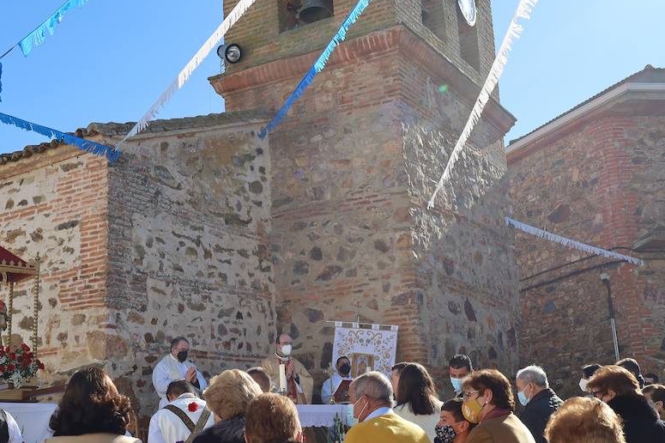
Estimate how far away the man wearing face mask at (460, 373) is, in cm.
755.5
